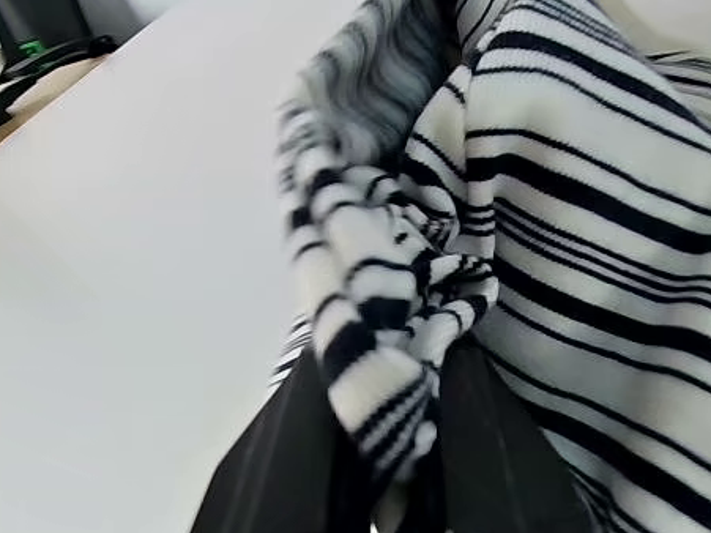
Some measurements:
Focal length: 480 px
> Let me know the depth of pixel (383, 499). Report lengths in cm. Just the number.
6.0
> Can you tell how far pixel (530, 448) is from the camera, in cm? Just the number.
5.7
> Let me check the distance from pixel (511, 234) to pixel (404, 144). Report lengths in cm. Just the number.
2.8
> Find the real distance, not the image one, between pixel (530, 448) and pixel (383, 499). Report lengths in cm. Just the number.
2.0
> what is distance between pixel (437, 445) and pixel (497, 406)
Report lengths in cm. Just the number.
1.0
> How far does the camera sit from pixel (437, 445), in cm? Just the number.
5.9
